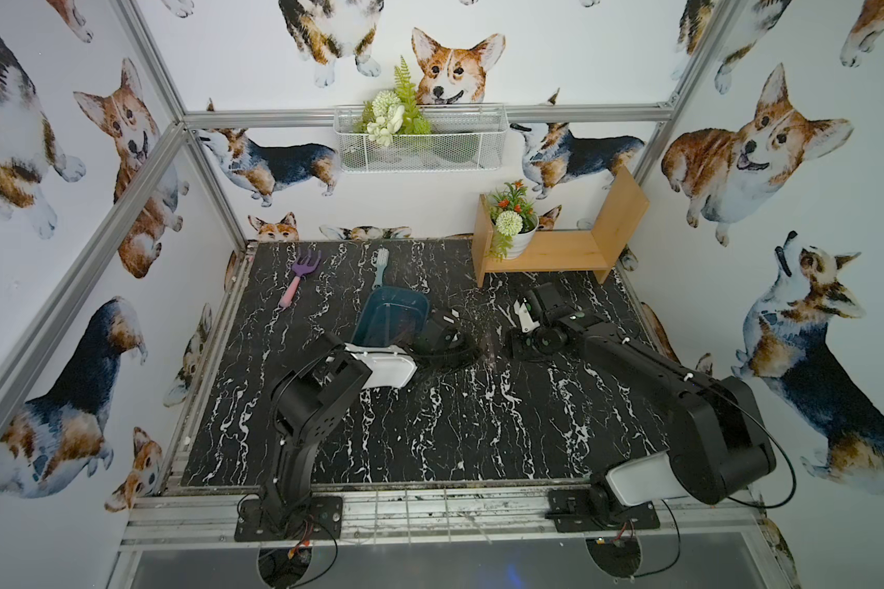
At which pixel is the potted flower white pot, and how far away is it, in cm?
(514, 220), 95.8 cm
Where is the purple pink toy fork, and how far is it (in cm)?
(300, 268), 117.1 cm
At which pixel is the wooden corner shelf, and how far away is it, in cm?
(597, 250), 111.6 cm
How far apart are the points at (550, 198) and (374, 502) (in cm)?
93.0
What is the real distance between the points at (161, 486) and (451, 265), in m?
0.890
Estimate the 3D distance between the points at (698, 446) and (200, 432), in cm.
91.7
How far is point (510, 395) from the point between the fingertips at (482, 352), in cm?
11.9
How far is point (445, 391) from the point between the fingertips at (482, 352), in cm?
12.9
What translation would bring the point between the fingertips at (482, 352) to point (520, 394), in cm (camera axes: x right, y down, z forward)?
8.7, 9.8, -1.1
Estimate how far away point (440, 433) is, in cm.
86.1
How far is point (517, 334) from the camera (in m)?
0.811
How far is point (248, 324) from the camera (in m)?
1.045
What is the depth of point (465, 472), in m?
0.811
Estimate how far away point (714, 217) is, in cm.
86.3
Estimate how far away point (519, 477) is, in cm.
80.3
